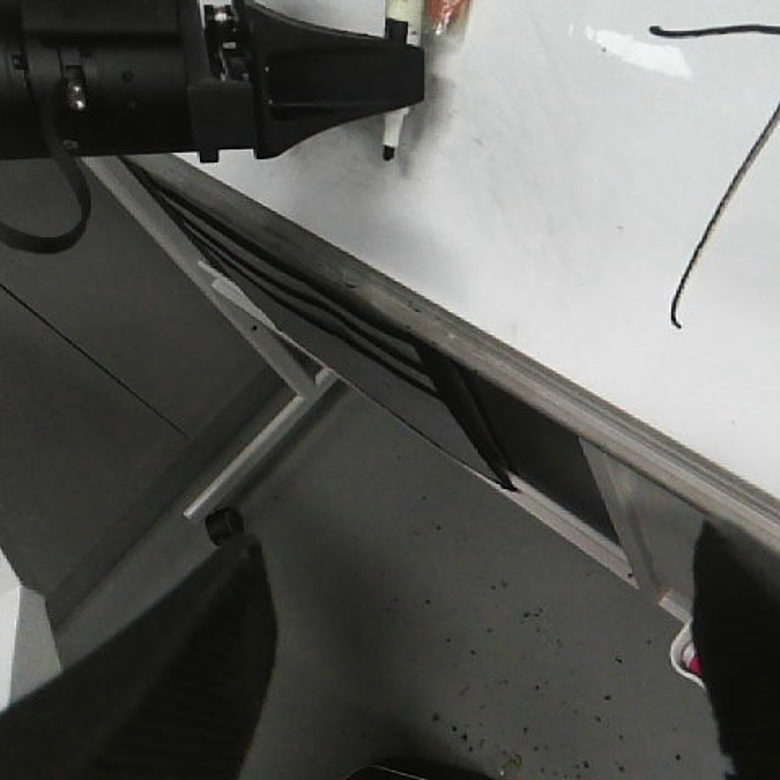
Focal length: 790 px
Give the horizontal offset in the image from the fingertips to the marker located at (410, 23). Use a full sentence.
Laterally, the marker located at (410, 23) lies away from the gripper tips by 0.9 inches to the left.

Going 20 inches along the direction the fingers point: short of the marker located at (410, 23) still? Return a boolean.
False

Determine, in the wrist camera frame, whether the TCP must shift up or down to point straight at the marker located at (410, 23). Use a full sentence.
Per the wrist feed, pointing the jaws at the marker located at (410, 23) needs a move up.

